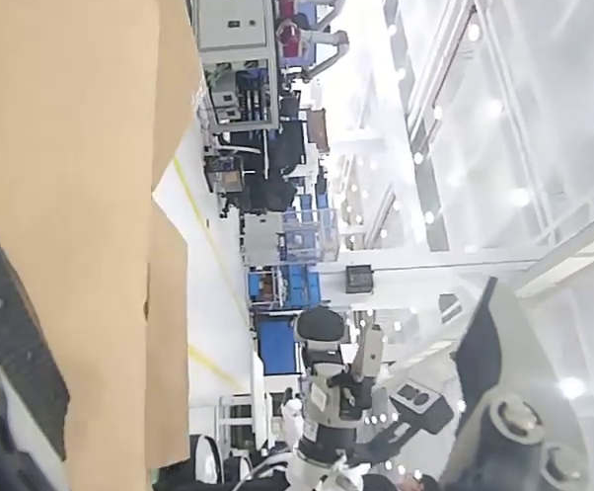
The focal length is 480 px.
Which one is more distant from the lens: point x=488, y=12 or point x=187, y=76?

Point x=488, y=12.

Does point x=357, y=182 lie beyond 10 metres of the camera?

No.

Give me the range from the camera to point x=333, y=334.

0.53 metres.

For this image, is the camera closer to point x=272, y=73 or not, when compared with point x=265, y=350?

Yes.

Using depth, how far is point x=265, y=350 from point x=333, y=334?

6.58 metres.

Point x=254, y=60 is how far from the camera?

4.39 metres.

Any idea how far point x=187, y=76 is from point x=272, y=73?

4.26 metres.

